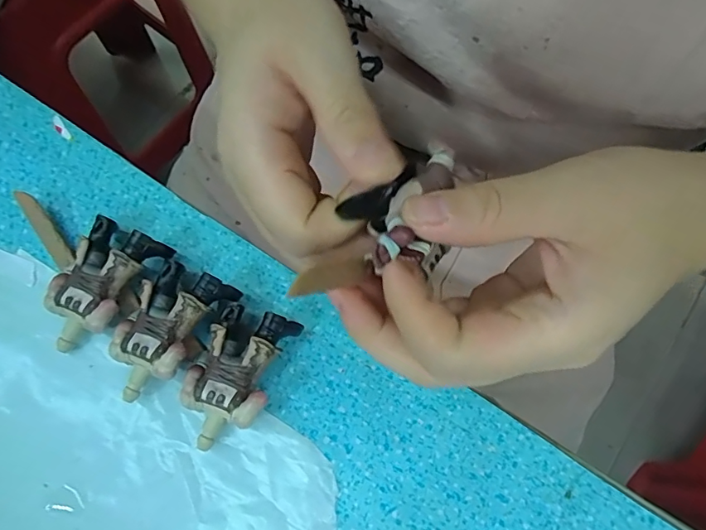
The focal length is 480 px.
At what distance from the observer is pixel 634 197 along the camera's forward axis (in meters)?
0.152

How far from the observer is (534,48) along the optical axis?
18.5cm

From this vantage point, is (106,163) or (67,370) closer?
(67,370)

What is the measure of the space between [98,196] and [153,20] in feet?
3.820

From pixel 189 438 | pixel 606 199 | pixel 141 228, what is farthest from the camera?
pixel 141 228

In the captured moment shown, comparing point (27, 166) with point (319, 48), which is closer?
point (319, 48)

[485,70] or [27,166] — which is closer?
[485,70]

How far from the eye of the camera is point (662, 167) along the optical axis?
0.156 m

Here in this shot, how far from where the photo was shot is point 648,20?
0.166m

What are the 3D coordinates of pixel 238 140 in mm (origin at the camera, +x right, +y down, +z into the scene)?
(-39, -42, 167)

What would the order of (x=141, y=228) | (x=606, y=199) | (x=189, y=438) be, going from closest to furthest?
(x=606, y=199) → (x=189, y=438) → (x=141, y=228)

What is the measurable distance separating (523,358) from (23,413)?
198 millimetres

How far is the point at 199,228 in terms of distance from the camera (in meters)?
0.232

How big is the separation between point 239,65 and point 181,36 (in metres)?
0.804

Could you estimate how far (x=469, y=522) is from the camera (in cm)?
18.7

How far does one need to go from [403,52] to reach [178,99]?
1.112 metres

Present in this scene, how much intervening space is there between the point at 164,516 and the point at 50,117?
20.6 cm

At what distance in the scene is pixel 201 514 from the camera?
0.600ft

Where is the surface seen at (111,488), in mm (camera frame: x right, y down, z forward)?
(-98, 91, 185)

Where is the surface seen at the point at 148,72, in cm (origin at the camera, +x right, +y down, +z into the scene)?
(-51.1, -47.7, 122.2)

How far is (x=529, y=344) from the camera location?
5.71 inches

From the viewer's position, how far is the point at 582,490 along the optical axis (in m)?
0.195

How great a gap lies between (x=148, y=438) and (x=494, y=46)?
209 millimetres
